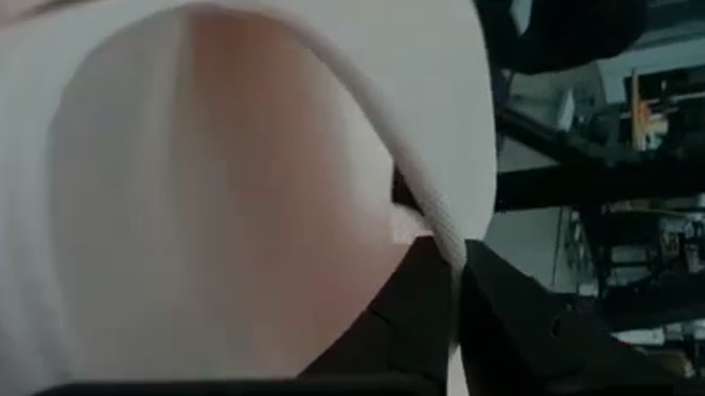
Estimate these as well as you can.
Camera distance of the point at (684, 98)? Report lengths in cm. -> 452.3 centimeters
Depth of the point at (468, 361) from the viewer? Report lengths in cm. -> 9.0 centimeters
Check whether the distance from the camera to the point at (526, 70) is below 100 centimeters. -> no
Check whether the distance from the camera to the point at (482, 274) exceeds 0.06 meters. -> yes
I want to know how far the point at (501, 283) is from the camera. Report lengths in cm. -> 8.3 centimeters
